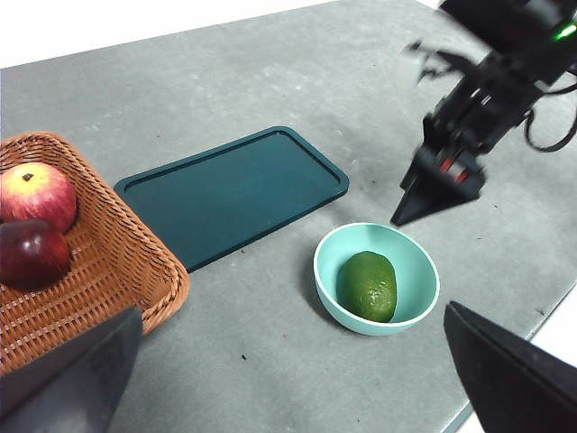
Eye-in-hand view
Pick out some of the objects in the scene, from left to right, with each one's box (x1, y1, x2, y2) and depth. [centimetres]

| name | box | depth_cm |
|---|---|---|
| brown wicker basket | [0, 132, 189, 374] | 40.7 |
| red apple | [0, 162, 77, 233] | 39.1 |
| red apple | [0, 219, 70, 290] | 35.8 |
| dark green tray | [114, 126, 349, 272] | 49.1 |
| light green bowl | [314, 223, 440, 336] | 41.1 |
| green avocado | [337, 251, 397, 322] | 38.8 |

